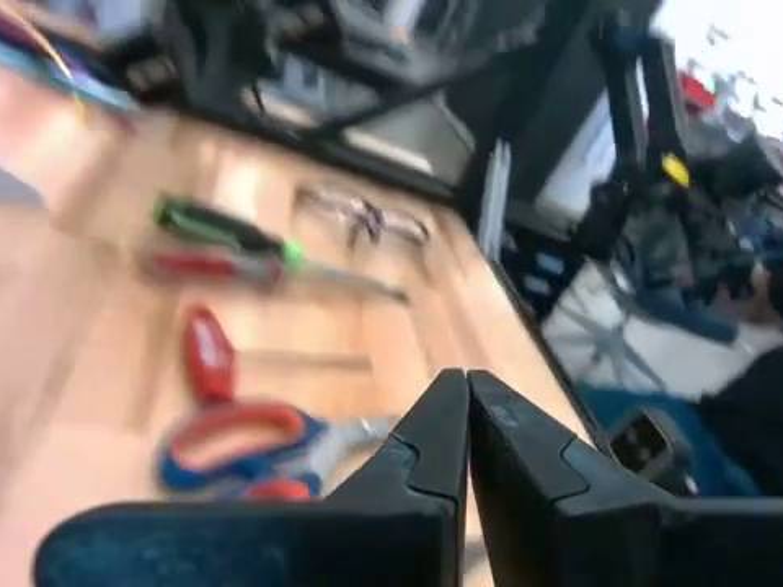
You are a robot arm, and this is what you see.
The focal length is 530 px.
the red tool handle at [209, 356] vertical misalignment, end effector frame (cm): 7.5 down
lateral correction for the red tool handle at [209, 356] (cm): 12.7 to the left
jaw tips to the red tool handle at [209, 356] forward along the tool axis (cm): 16.7
